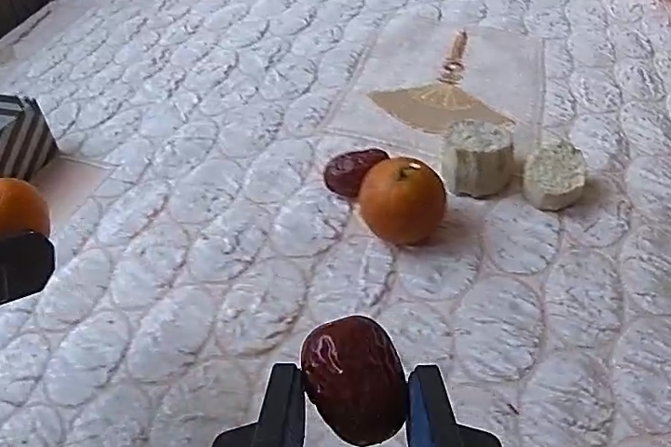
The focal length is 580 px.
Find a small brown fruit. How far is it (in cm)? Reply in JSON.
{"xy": [351, 365], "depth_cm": 11.7}
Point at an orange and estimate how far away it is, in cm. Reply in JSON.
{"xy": [5, 205], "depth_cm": 15.2}
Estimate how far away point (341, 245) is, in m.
0.227
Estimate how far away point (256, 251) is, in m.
0.228
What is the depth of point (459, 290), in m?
0.204
